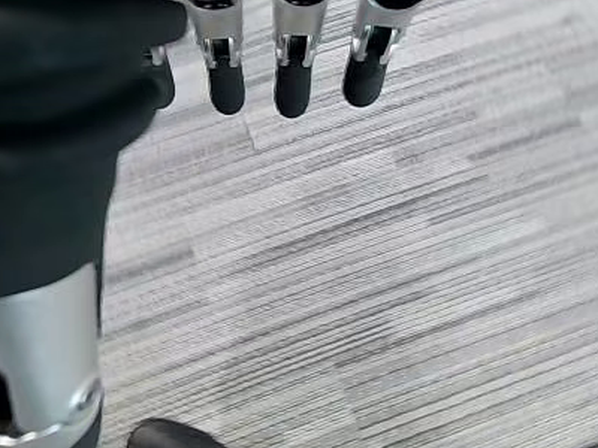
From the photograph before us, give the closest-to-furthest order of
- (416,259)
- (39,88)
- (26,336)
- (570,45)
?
(39,88) < (26,336) < (416,259) < (570,45)

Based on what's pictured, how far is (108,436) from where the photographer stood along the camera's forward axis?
1.855 ft

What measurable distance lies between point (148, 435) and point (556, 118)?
711mm

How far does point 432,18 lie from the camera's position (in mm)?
765

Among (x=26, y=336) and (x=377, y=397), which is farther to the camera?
(x=377, y=397)

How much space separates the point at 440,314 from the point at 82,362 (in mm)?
600

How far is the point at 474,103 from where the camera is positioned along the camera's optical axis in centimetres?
72.8

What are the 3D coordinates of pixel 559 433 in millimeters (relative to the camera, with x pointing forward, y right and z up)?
(609, 318, -258)

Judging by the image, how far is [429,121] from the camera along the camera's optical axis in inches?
28.12

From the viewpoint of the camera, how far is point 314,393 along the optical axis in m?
0.596

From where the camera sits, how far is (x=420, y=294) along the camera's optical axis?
0.641m

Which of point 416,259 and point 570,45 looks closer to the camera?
point 416,259

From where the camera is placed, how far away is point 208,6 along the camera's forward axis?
130 millimetres

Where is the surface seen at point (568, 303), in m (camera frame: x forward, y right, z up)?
(0.654, 0.352, -0.105)

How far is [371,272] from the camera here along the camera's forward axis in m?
0.645

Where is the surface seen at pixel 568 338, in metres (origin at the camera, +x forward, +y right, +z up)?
(0.641, 0.345, -0.147)

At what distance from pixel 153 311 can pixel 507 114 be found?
1.912ft

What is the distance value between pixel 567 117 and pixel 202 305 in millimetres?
596

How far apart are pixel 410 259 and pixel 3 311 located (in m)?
0.619

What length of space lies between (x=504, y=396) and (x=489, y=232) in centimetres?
21.2

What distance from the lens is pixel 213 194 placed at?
659mm

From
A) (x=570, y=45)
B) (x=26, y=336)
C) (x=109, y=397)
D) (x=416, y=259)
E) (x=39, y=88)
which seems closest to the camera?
(x=39, y=88)

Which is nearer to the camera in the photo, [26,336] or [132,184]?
[26,336]
